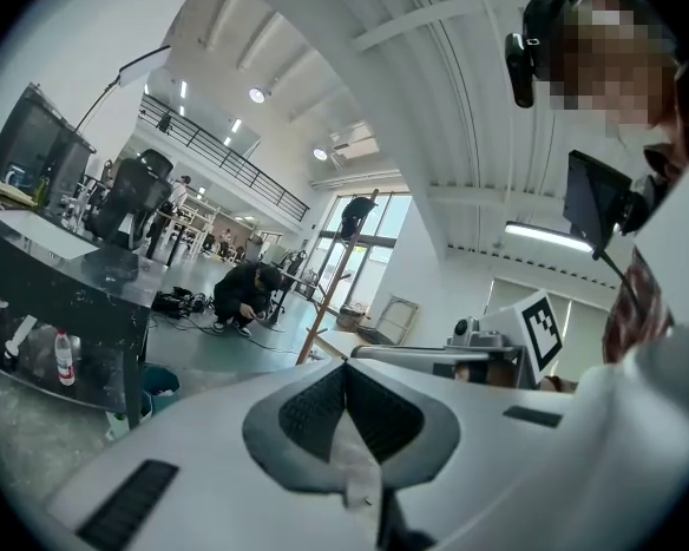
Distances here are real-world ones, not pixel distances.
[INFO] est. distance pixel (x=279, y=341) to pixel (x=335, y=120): 6.04 meters
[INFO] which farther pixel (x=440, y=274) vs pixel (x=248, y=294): pixel (x=440, y=274)
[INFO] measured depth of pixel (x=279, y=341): 1.87 meters
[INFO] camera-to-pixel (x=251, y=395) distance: 0.06 meters
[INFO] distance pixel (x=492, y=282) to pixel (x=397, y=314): 2.06 meters
